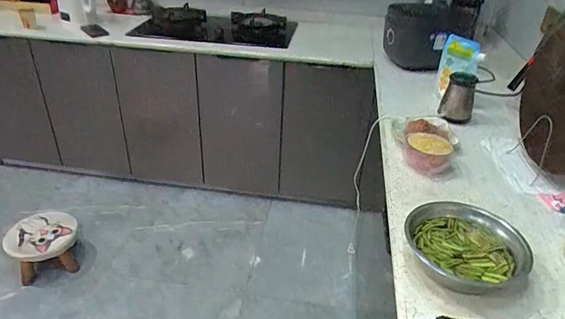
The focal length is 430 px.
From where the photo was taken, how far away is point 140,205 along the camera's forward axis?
205.2 cm

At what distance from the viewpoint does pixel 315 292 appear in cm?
177.2

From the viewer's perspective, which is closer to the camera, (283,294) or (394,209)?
(394,209)

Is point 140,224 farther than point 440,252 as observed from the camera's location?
Yes

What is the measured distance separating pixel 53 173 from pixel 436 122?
1.748 meters

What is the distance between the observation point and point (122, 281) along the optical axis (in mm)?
1670

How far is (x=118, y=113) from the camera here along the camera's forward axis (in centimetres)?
182.6

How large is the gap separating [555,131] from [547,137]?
2.5 cm

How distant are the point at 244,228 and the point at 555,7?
63.97 inches

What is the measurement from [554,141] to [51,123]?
200.4 centimetres

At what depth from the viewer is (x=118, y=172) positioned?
6.673ft

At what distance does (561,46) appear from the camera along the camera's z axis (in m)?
1.088

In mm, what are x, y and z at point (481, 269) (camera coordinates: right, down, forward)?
(354, 196, 757)

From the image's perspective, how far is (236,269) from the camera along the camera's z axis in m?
1.868

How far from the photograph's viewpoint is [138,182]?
211.9cm

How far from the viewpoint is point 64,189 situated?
2002mm

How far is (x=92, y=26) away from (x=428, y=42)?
1253 mm

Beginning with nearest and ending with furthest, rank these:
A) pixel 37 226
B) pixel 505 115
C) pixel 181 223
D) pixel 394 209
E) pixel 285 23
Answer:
pixel 394 209 → pixel 505 115 → pixel 37 226 → pixel 181 223 → pixel 285 23

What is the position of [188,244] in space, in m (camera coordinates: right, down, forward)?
(-0.428, 0.386, 1.929)

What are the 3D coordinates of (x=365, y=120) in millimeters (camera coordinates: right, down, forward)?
(429, -203, 2205)

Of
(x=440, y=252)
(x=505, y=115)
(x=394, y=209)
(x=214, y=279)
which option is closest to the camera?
(x=440, y=252)

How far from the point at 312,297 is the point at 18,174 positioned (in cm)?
149.1

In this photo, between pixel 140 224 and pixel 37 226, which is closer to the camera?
pixel 37 226
